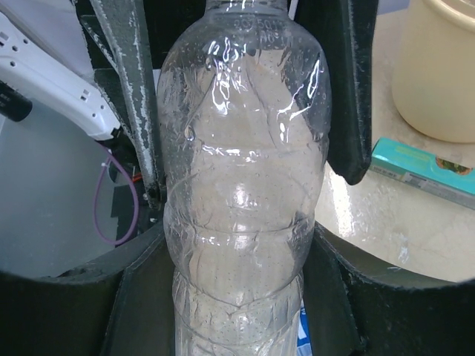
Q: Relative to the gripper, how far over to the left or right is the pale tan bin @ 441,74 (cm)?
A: It comes to 24.7 centimetres right.
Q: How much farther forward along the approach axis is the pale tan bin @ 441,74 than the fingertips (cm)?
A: 25.2 centimetres.
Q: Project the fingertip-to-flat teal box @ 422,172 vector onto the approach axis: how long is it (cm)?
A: Approx. 20.1 centimetres.
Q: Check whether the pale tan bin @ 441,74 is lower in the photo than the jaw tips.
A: No.
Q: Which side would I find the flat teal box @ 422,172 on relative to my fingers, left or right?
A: My answer: right.
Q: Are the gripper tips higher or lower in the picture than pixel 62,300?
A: The gripper tips are higher in the picture.
